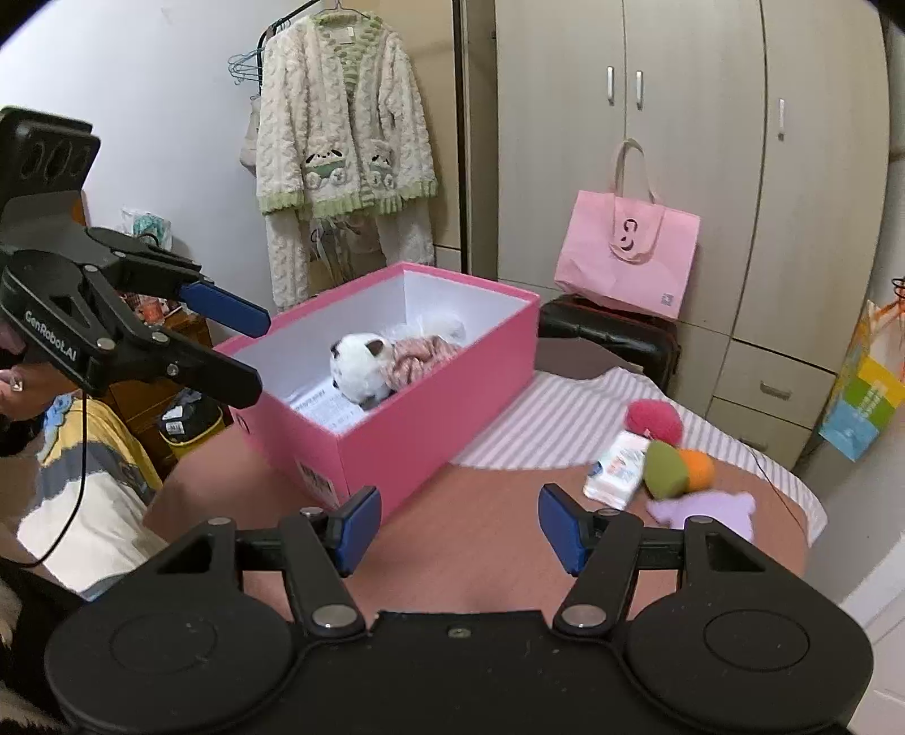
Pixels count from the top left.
Prompt: If you trim the photo inward from its right edge, which gets cut off first, the fluffy pink pompom or the white plush animal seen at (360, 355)?
A. the fluffy pink pompom
B. the white plush animal
Response: A

Prompt: With x increasing rightward, is the step dx from the fluffy pink pompom to the image centre positive?
A. no
B. yes
Response: A

Prompt: To shift a zoomed-in viewing window from the orange soft ball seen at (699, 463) over to the white plush animal, would the window move right or left?
A. right
B. left
Response: B

